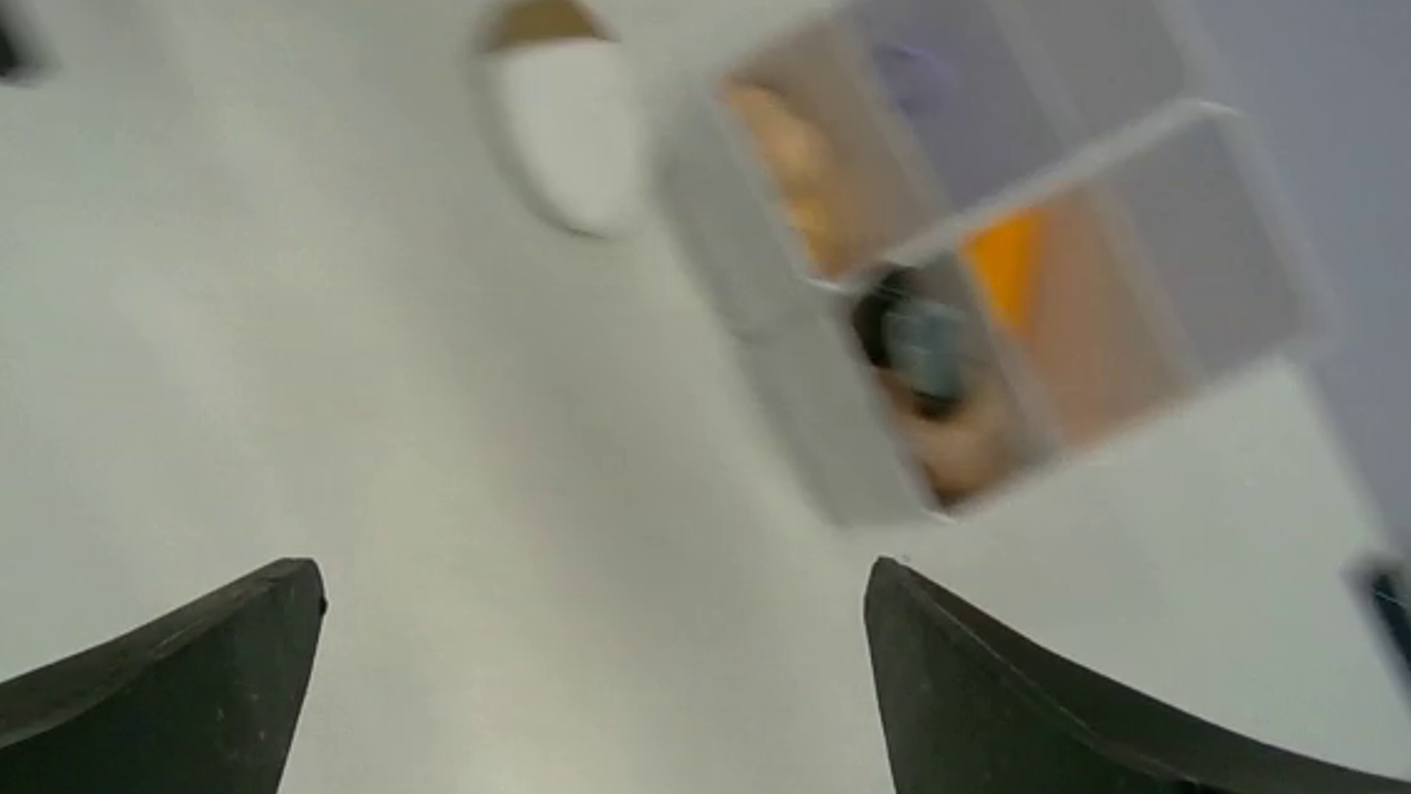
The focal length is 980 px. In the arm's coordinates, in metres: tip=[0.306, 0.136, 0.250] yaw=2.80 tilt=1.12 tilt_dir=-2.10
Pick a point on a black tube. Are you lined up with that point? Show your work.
Black tube: at (912, 337)
Spot straight below the gripper: (386, 634)
Error right in the image ≈ 0.141 m
Error up in the image ≈ 0.093 m
Image right, in the arm's axes = (cos(yaw), sin(yaw)) = (cos(2.80), sin(2.80)) = (-0.942, 0.335)
Image up, in the arm's axes = (-sin(yaw), cos(yaw)) = (-0.335, -0.942)
Move = error right × image right + error up × image up = 0.141 × (-0.942, 0.335) + 0.093 × (-0.335, -0.942) = (-0.164, -0.040) m
Goal = tip + move = (0.306, 0.136) + (-0.164, -0.040) = (0.142, 0.096) m
Distance to move = √((-0.164)² + (-0.040)²) = 0.169 m
Lined up (within 0.02 m)? 0.169 ≥ 0.02, so no
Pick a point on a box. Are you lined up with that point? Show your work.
Box: at (832, 429)
Spot straight below the gripper: (386, 634)
Error right in the image ≈ 0.161 m
Error up in the image ≈ 0.083 m
Image right, in the arm's axes = (cos(yaw), sin(yaw)) = (cos(2.80), sin(2.80)) = (-0.942, 0.335)
Image up, in the arm's axes = (-sin(yaw), cos(yaw)) = (-0.335, -0.942)
Move = error right × image right + error up × image up = 0.161 × (-0.942, 0.335) + 0.083 × (-0.335, -0.942) = (-0.179, -0.024) m
Goal = tip + move = (0.306, 0.136) + (-0.179, -0.024) = (0.127, 0.112) m
Distance to move = √((-0.179)² + (-0.024)²) = 0.181 m
Lined up (within 0.02 m)? 0.181 ≥ 0.02, so no
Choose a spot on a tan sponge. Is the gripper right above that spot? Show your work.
Tan sponge: at (790, 138)
Spot straight below the gripper: (386, 634)
Error right in the image ≈ 0.125 m
Error up in the image ≈ 0.182 m
Image right, in the arm's axes = (cos(yaw), sin(yaw)) = (cos(2.80), sin(2.80)) = (-0.942, 0.335)
Image up, in the arm's axes = (-sin(yaw), cos(yaw)) = (-0.335, -0.942)
Move = error right × image right + error up × image up = 0.125 × (-0.942, 0.335) + 0.182 × (-0.335, -0.942) = (-0.179, -0.130) m
Goal = tip + move = (0.306, 0.136) + (-0.179, -0.130) = (0.127, 0.006) m
Distance to move = √((-0.179)² + (-0.130)²) = 0.221 m
Lined up (within 0.02 m)? 0.221 ≥ 0.02, so no
